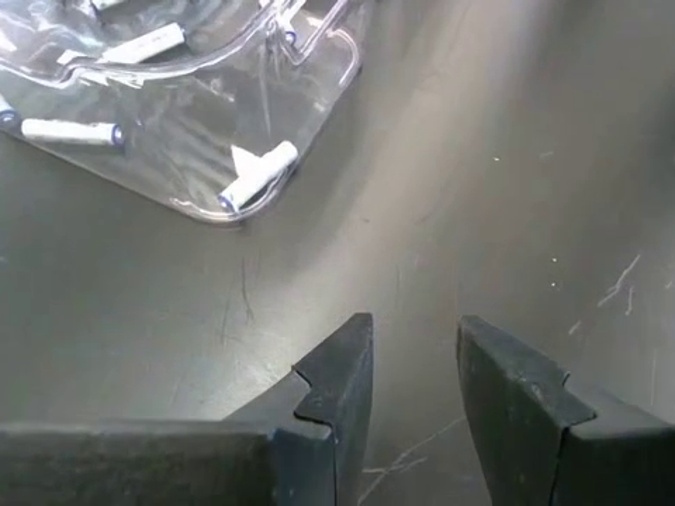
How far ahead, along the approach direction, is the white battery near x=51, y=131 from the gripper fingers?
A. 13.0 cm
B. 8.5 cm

A

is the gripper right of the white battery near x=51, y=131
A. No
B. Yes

B

